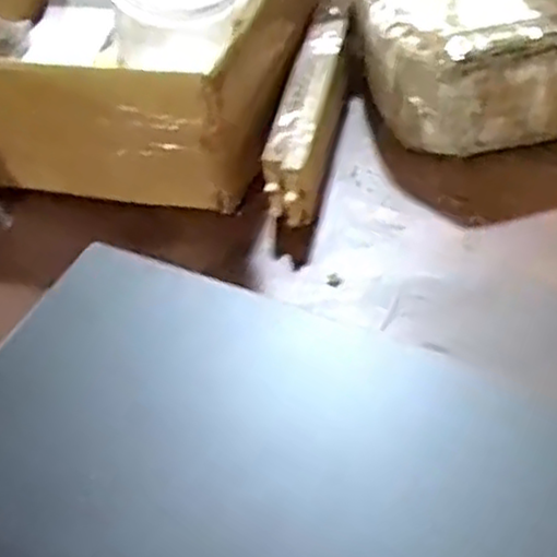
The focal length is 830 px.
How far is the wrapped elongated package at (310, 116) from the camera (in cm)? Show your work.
Edges: (332, 6), (281, 219)
True size ≈ 17.7 cm
Size in the image = sqrt((332 - 281)^2 + (219 - 6)^2) = 219 px
Depth = focal length * true size / size in the image = 830 * 17.7 / 219 = 67.1 cm
